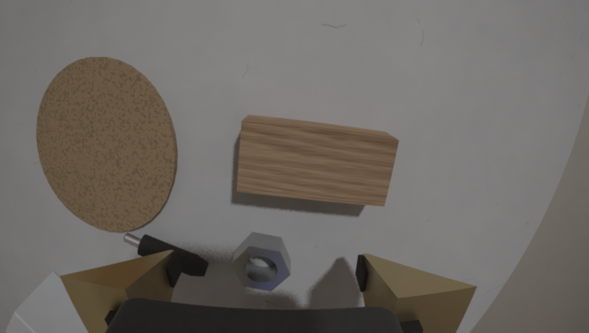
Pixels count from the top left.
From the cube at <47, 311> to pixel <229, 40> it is 20 cm.
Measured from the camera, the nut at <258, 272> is 15 cm away.
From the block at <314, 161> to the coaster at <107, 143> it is 10 cm.
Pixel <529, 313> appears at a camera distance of 111 cm.
